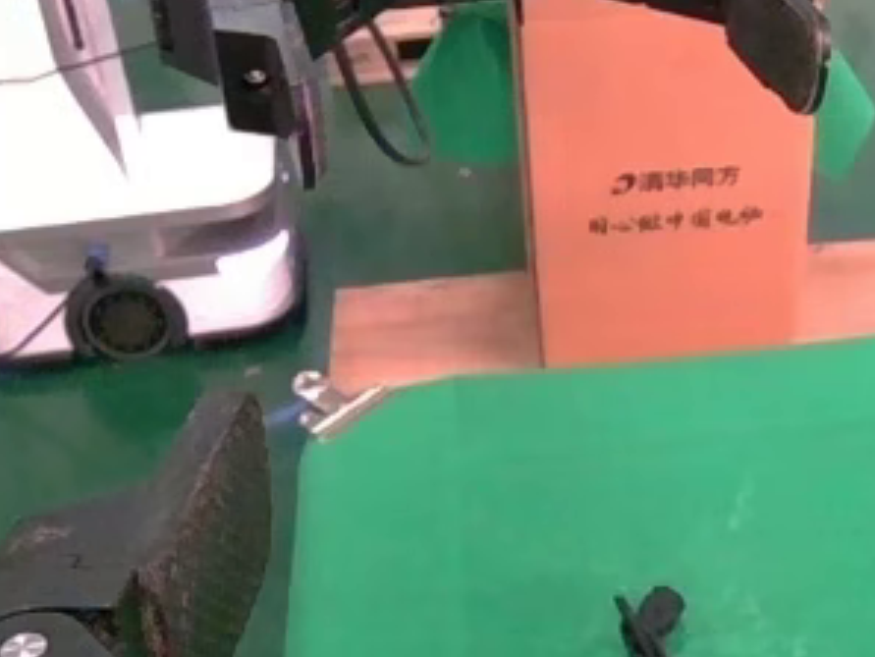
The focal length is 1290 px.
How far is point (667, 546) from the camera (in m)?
0.815
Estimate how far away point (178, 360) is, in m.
2.339
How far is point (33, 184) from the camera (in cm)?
209.9
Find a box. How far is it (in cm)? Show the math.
Position in the image: (670, 151)
Edge pixels: (528, 182), (810, 161)
Apparent size = √((810 - 528)² + (182 - 161)²) = 283 px
True size ≈ 38.8 cm
Distance = focal length · true size / apparent size = 1290 · 38.8 / 283 = 176.9 cm
